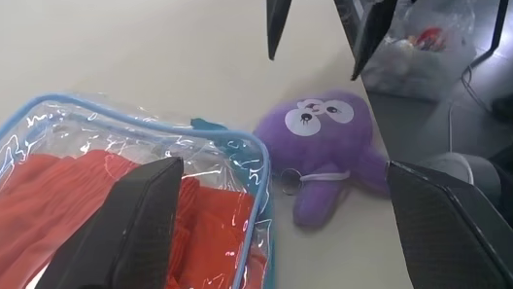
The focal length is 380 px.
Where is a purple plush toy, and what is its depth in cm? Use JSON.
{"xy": [319, 135], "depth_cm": 27.3}
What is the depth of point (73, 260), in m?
0.061
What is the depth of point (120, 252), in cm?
6.2
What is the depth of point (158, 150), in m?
0.292
